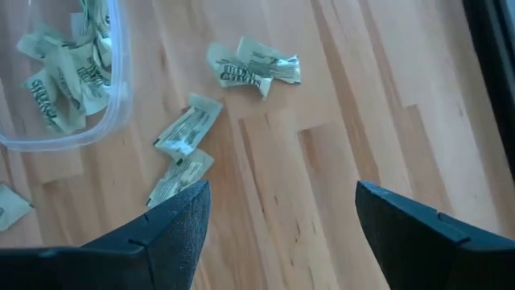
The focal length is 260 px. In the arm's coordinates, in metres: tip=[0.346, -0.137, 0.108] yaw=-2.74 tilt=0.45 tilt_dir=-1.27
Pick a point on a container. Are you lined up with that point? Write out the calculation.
Container: pixel (26, 135)
Going straight down, the gripper lands at: (266, 179)
Error right in the image ≈ -0.195 m
Error up in the image ≈ 0.035 m
Image right, in the arm's axes = (cos(yaw), sin(yaw)) = (cos(-2.74), sin(-2.74)) = (-0.920, -0.391)
Image up, in the arm's axes = (-sin(yaw), cos(yaw)) = (0.391, -0.920)
Move = error right × image right + error up × image up = -0.195 × (-0.920, -0.391) + 0.035 × (0.391, -0.920) = (0.193, 0.044) m
New position = tip + move = (0.346, -0.137) + (0.193, 0.044) = (0.539, -0.093) m
Length of the move = √(0.193² + 0.044²) = 0.198 m
Lined up (within 0.02 m)? 0.198 ≥ 0.02, so no
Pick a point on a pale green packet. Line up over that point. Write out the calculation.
Pale green packet: pixel (178, 141)
Going straight down, the gripper lands at: (266, 179)
Error right in the image ≈ -0.072 m
Error up in the image ≈ 0.030 m
Image right, in the arm's axes = (cos(yaw), sin(yaw)) = (cos(-2.74), sin(-2.74)) = (-0.920, -0.391)
Image up, in the arm's axes = (-sin(yaw), cos(yaw)) = (0.391, -0.920)
Move = error right × image right + error up × image up = -0.072 × (-0.920, -0.391) + 0.030 × (0.391, -0.920) = (0.078, 0.001) m
New position = tip + move = (0.346, -0.137) + (0.078, 0.001) = (0.424, -0.136) m
Length of the move = √(0.078² + 0.001²) = 0.078 m
Already lined up (within 0.02 m)? 0.078 ≥ 0.02, so no
